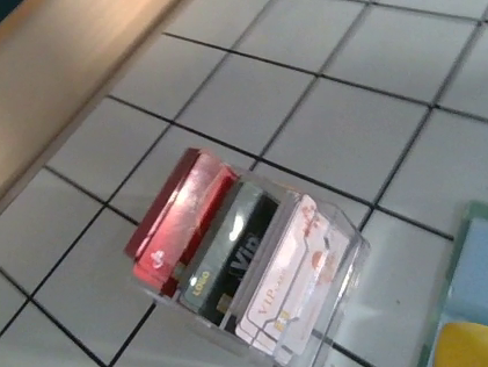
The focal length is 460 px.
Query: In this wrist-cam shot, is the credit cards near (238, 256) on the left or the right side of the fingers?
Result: right
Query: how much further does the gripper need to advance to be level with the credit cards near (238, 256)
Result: 0.168 metres
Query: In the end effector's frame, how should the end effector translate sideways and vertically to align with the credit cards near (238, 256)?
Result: 0.021 metres to the right, 0.101 metres down
